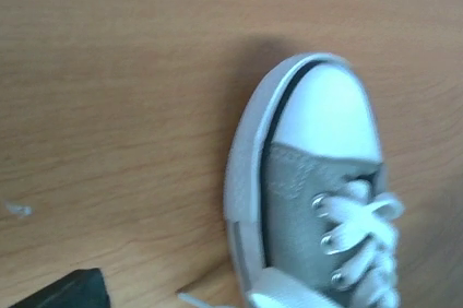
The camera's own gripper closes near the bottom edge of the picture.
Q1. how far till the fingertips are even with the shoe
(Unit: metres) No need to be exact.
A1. 0.08

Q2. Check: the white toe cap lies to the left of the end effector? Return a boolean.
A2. False

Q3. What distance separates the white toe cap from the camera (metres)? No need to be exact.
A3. 0.20

